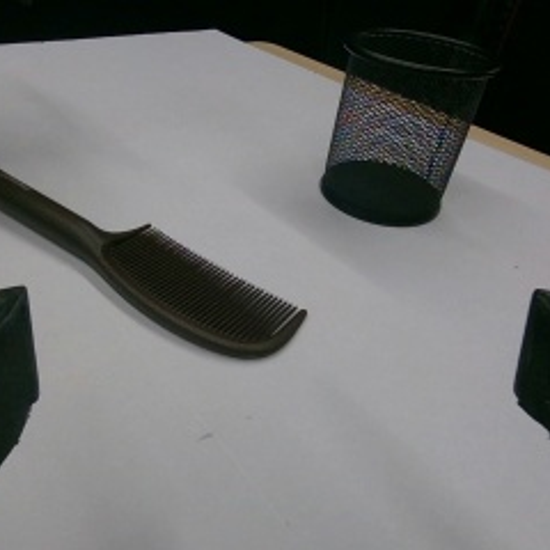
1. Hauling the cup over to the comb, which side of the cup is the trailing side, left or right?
right
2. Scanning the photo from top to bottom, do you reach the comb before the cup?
no
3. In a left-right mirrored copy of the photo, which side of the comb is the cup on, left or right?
left
